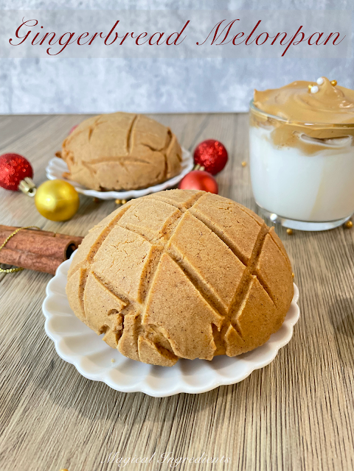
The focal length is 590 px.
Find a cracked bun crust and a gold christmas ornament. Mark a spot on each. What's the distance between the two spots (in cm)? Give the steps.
Cracked bun crust: pixel (181, 278), depth ≈ 27.3 cm
Gold christmas ornament: pixel (57, 200), depth ≈ 41.4 cm
Difference in the image plane ≈ 9.7 cm
Depth difference = 41.4 − 27.3 = 14.1 cm
Distance = √(difference in the image plane² + depth difference²) = √(9.7² + 14.1²) = 17.1 cm
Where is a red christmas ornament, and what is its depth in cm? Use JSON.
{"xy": [199, 182], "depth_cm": 42.2}
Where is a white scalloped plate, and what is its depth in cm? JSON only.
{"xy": [141, 373], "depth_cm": 28.0}
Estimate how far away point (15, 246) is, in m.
0.367
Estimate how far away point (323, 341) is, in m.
0.311
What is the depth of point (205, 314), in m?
0.272
